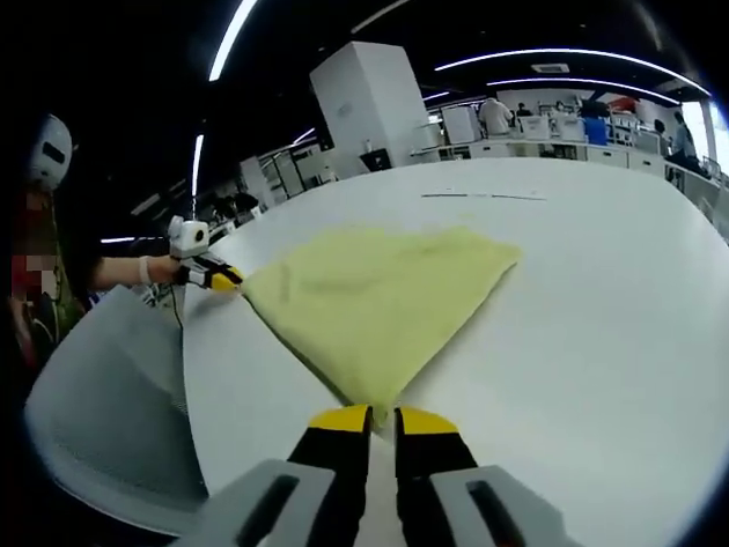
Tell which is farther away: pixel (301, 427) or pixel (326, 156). The more distant is pixel (326, 156).
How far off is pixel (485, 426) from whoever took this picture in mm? It's 99 mm away.
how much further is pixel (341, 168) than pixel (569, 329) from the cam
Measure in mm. My estimate is 3235 mm.
